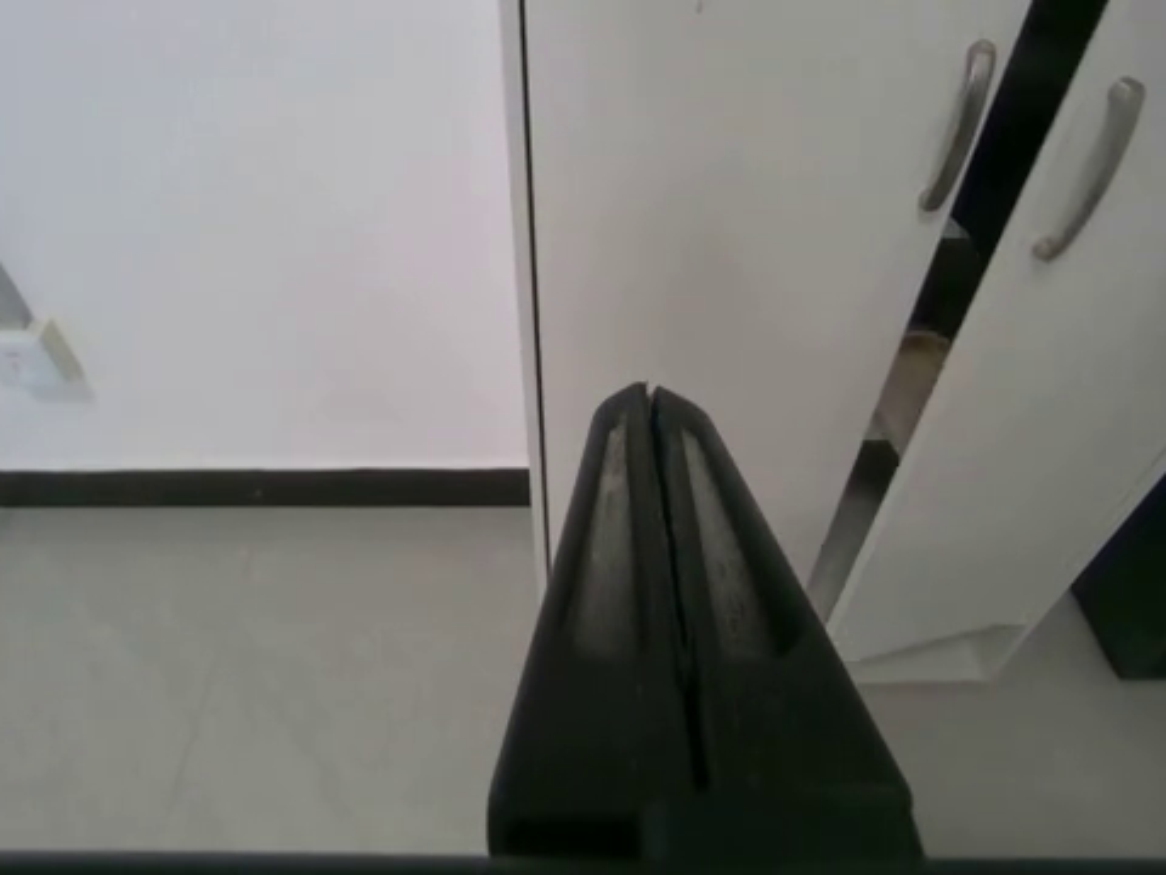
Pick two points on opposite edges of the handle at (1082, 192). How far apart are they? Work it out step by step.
True size ≈ 10.1 cm
Opposite edges: (1049, 261), (1136, 82)
Apparent size = √((1136 − 1049)² + (261 − 82)²) = 199 px
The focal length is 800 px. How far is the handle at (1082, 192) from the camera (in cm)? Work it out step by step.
Distance from the camera = focal length × true size ÷ apparent size = 800 × 10.1 ÷ 199 = 40.6 cm
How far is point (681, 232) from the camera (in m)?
0.464
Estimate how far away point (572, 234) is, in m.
0.460
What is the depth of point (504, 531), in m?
1.052
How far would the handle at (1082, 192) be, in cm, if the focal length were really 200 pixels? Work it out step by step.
Distance from the camera = focal length × true size ÷ apparent size = 200 × 10.1 ÷ 199 = 10.2 cm
